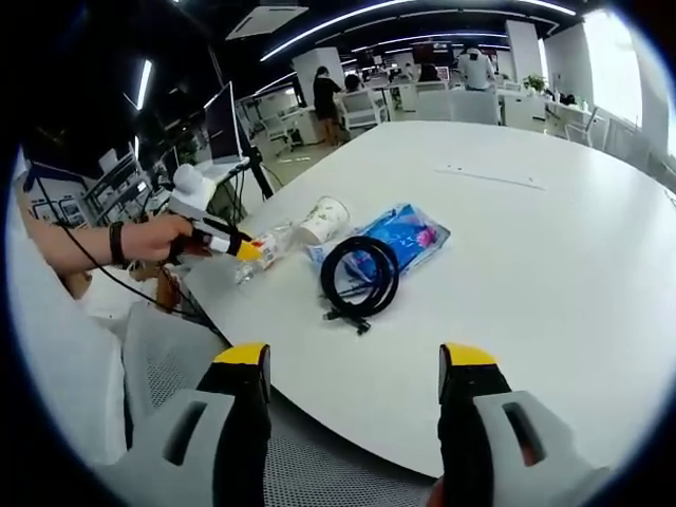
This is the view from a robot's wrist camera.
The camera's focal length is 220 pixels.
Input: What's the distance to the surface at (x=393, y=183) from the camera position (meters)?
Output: Roughly 0.529 meters.
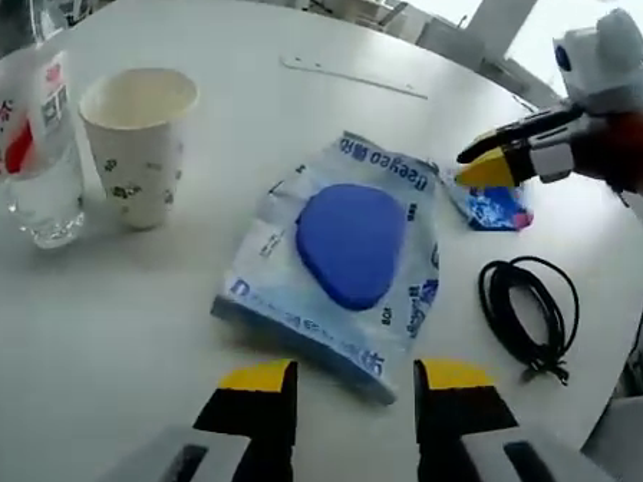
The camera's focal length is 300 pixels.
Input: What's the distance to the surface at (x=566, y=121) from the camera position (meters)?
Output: Roughly 0.171 meters.
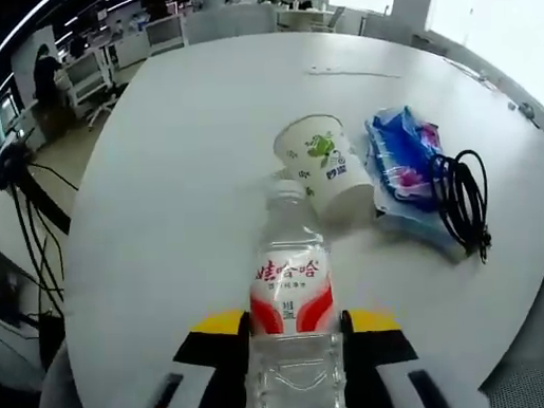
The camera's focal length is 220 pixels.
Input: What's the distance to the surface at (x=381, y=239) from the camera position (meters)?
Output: Roughly 0.185 meters.
